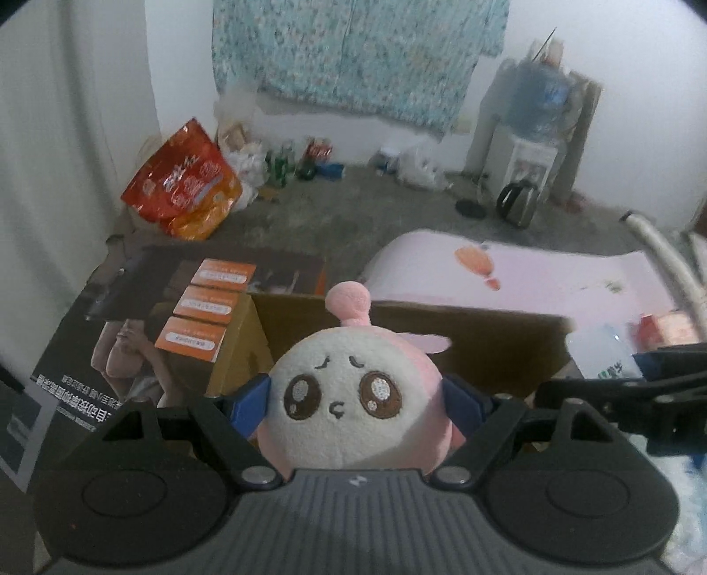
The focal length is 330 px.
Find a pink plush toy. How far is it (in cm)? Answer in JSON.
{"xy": [355, 398], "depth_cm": 12.1}
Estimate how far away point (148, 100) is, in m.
0.813
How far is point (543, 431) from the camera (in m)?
0.079
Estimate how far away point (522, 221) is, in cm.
137.9
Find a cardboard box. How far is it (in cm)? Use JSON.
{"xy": [485, 340], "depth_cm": 28.4}
